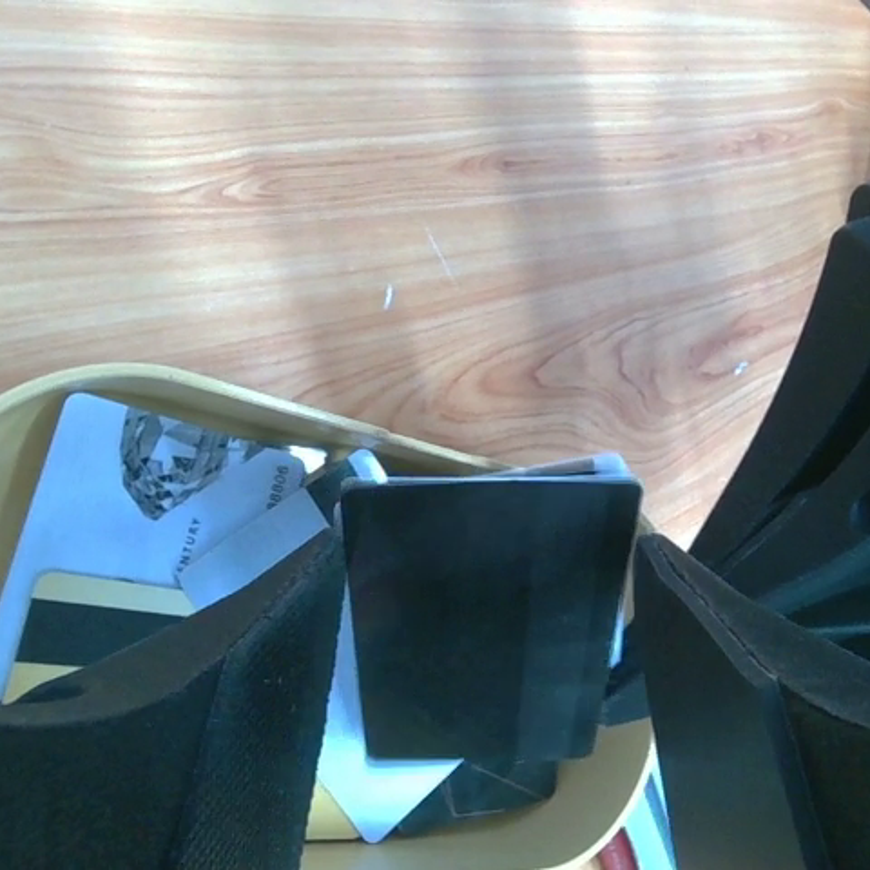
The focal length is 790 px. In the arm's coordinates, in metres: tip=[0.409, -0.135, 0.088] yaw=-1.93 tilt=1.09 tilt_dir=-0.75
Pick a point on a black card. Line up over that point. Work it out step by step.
Black card: pixel (488, 557)
Going straight down, the gripper lands at: (495, 540)
Gap right in the picture ≈ -0.002 m
Gap up in the picture ≈ -0.003 m
Picture right, in the arm's axes = (cos(yaw), sin(yaw)) = (cos(-1.93), sin(-1.93)) = (-0.352, -0.936)
Picture up, in the arm's axes = (-sin(yaw), cos(yaw)) = (0.936, -0.352)
Move = gap right × picture right + gap up × picture up = -0.002 × (-0.352, -0.936) + (-0.003) × (0.936, -0.352) = (-0.002, 0.003) m
New position = tip + move = (0.409, -0.135) + (-0.002, 0.003) = (0.407, -0.132) m
Distance to move = √((-0.002)² + 0.003²) = 0.004 m
Lined up to begin with (within 0.02 m)? 0.004 < 0.02, so yes
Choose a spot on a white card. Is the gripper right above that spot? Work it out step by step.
White card: pixel (151, 484)
Going straight down, the gripper lands at: (495, 540)
Gap right in the picture ≈ -0.048 m
Gap up in the picture ≈ 0.010 m
Picture right, in the arm's axes = (cos(yaw), sin(yaw)) = (cos(-1.93), sin(-1.93)) = (-0.352, -0.936)
Picture up, in the arm's axes = (-sin(yaw), cos(yaw)) = (0.936, -0.352)
Move = gap right × picture right + gap up × picture up = -0.048 × (-0.352, -0.936) + 0.010 × (0.936, -0.352) = (0.026, 0.041) m
New position = tip + move = (0.409, -0.135) + (0.026, 0.041) = (0.435, -0.094) m
Distance to move = √(0.026² + 0.041²) = 0.049 m
Lined up (within 0.02 m)? 0.049 ≥ 0.02, so no
